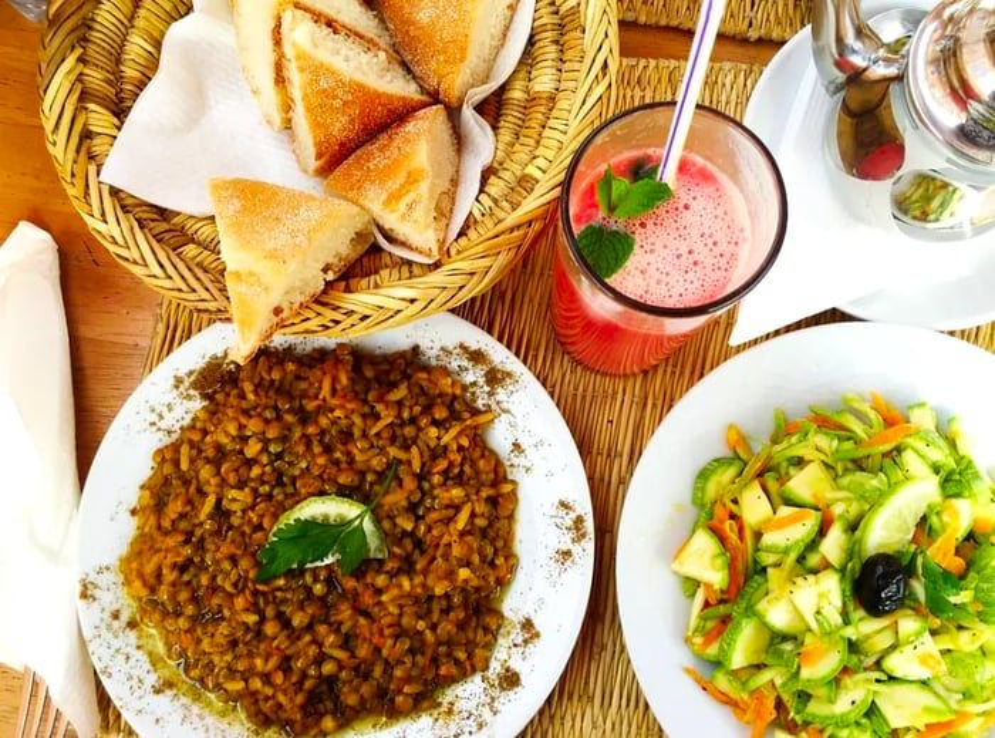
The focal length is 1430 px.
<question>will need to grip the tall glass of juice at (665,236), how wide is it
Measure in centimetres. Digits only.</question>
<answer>8.5</answer>
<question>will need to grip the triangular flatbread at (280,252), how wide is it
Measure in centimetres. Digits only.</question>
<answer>7.2</answer>
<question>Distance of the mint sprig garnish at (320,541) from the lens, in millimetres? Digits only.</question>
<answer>594</answer>
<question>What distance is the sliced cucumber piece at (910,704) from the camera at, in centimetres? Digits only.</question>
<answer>57.3</answer>
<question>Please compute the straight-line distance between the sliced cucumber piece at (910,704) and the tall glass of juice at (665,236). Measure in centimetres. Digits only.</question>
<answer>21.1</answer>
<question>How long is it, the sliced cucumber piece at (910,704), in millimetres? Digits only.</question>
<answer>33</answer>
